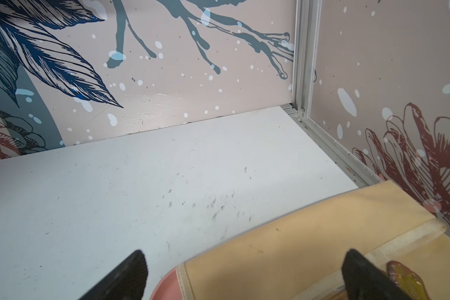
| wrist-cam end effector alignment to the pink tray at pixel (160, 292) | Left by 7 centimeters and down by 10 centimeters. |
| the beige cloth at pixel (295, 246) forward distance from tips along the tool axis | 7 centimeters. |
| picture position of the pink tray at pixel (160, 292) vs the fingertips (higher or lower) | Lower. |
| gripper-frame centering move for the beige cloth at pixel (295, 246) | Right by 5 centimeters and down by 8 centimeters. |
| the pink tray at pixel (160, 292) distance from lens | 18 centimeters. |
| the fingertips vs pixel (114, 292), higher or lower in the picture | Higher. |
